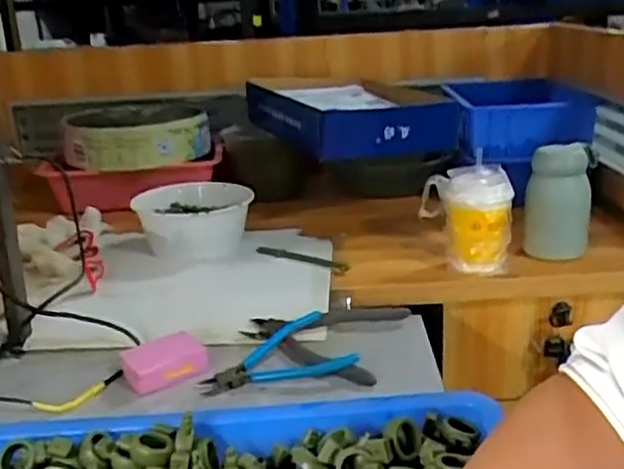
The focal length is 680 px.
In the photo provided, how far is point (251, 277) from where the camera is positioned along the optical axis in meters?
0.889

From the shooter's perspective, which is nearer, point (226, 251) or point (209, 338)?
point (209, 338)

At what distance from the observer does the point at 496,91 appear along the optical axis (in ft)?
4.322

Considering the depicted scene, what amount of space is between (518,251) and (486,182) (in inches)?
6.08

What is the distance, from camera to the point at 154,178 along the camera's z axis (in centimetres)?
117.9

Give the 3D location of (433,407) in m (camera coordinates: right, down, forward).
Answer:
(0.084, 0.119, 0.466)

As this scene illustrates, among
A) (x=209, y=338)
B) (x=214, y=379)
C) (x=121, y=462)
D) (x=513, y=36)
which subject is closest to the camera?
(x=121, y=462)

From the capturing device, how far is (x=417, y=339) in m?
0.780

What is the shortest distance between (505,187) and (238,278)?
0.354m

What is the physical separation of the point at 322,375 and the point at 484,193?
31.7cm

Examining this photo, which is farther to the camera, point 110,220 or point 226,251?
point 110,220

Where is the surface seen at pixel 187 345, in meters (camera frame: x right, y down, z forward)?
(-0.126, 0.113, 0.696)

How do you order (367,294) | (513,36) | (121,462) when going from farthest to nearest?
(513,36), (367,294), (121,462)

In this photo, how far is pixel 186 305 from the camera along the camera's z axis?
2.666ft

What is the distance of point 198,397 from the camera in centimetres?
65.4

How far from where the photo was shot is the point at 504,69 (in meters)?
1.295

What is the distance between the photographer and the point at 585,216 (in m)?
0.866

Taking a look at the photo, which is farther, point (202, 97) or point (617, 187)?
point (202, 97)

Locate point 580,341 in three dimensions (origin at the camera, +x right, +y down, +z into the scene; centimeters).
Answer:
(14.7, 5.8, 37.0)

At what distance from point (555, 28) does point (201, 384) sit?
0.968 meters

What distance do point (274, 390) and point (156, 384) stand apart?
0.377ft

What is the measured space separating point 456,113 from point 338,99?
327mm

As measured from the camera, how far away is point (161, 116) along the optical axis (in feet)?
4.865
